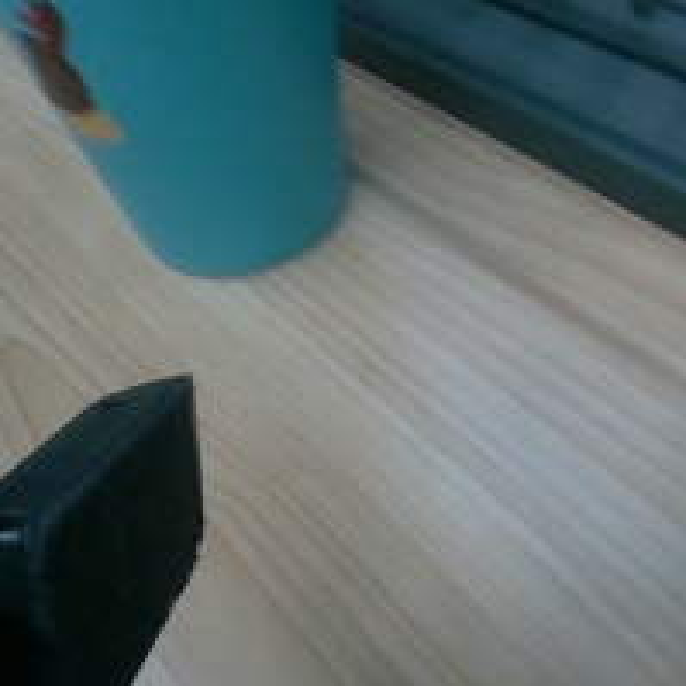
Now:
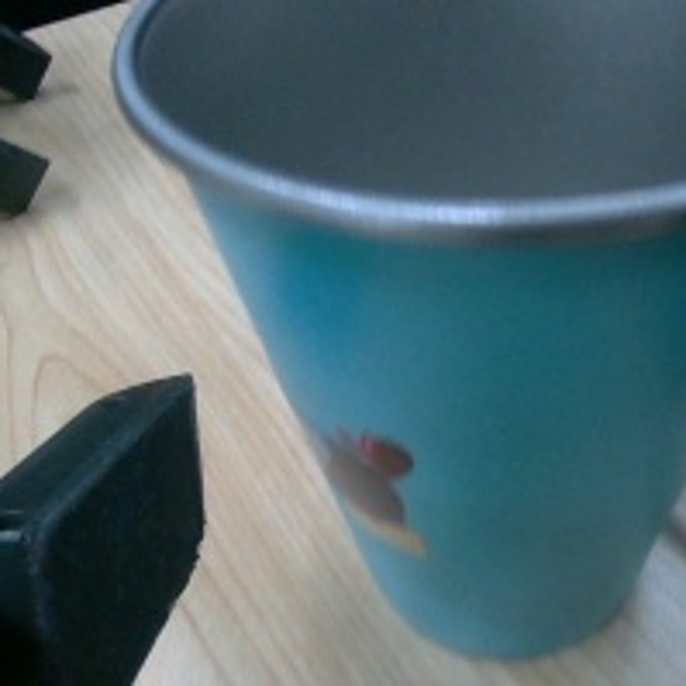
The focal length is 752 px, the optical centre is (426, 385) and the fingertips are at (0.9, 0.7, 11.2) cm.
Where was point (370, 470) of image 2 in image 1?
[45, 45]
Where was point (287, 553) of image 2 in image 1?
[81, 244]
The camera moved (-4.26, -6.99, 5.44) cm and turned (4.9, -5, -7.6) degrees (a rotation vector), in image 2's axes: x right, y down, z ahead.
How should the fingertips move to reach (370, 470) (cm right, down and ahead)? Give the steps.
Match in image 1: (45, 45)
Lens distortion: small
Without the rotation = (45, 45) rotated by (-4.9, 5, 7.6) degrees = (176, 91)
Disparity in y = 91 - 470 = -379 px
Pixels from centre = 91 - 385 = -294 px
Depth = (focal length * move down - pixels from centre * move ahead) / disparity = (752 * (-6.99) - (-294) * 5.44) / (-379) = (-5256.48 - (-1599.36)) / (-379) = -3657.12 / (-379) = 9.6 cm
Right of the camera = (x - centre x) * depth / focal length = (370 - 426) * 9.6 / 752 = -0.7 cm
Down from the camera = (y - centre y) * depth / focal length = (470 - 385) * 9.6 / 752 = 1.1 cm
Offset = (right, down, depth) - fingertips = (-0.7, 1.1, 9.6) - (0.9, 0.7, 11.2) = (-1.6, 0.4, -1.6) cm
Would closing now pinch that exact spot? yes
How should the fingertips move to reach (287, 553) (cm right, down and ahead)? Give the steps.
Match in image 1: (81, 244)
Lens distortion: small
Without the rotation = (81, 244) rotated by (-4.9, 5, 7.6) degrees = (178, 275)
Disparity in y = 275 - 553 = -278 px
Pixels from centre = 275 - 385 = -110 px
Depth = (focal length * move down - pixels from centre * move ahead) / disparity = (752 * (-6.99) - (-110) * 5.44) / (-278) = (-5256.48 - (-598.4)) / (-278) = -4658.08 / (-278) = 16.8 cm
Right of the camera = (x - centre x) * depth / focal length = (287 - 426) * 16.8 / 752 = -3.1 cm
Down from the camera = (y - centre y) * depth / focal length = (553 - 385) * 16.8 / 752 = 3.8 cm
Offset = (right, down, depth) - fingertips = (-3.1, 3.8, 16.8) - (0.9, 0.7, 11.2) = (-4.0, 3.1, 5.6) cm
Would closing now pinch that exact spot? no
